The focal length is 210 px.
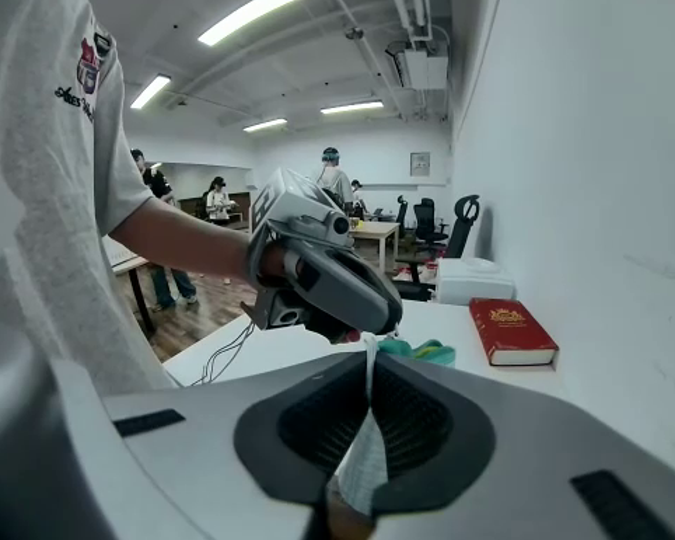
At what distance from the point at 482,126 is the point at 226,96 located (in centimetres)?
485.4

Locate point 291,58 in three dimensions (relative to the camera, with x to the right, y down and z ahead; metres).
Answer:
(-0.882, -3.297, 2.438)

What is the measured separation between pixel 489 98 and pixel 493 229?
0.870 metres

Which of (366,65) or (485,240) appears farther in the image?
(366,65)

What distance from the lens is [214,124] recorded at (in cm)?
449.2

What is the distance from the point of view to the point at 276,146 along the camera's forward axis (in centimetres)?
547.6

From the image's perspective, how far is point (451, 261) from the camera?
2.872 ft

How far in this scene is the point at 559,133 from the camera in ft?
0.963

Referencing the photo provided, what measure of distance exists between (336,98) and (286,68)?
51.62 inches

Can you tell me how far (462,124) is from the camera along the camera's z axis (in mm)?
1980

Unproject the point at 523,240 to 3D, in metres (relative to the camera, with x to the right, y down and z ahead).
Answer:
(0.667, -0.095, 0.582)

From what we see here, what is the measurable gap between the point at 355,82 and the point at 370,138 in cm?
155.6

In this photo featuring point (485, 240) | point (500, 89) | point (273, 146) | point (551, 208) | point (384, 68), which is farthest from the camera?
point (273, 146)

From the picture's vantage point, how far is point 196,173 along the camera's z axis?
185.71 inches

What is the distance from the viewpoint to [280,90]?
134.88 inches

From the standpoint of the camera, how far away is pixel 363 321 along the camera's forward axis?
146 millimetres

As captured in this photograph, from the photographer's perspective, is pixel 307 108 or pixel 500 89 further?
pixel 307 108

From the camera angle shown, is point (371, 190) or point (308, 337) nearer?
point (308, 337)

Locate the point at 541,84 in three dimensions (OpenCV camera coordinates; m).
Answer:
(0.595, -0.557, 0.309)

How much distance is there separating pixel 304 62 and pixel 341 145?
2.396 m

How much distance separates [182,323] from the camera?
2348mm

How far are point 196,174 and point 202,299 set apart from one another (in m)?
3.723

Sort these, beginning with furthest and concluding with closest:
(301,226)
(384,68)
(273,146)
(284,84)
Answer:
(273,146) → (284,84) → (384,68) → (301,226)
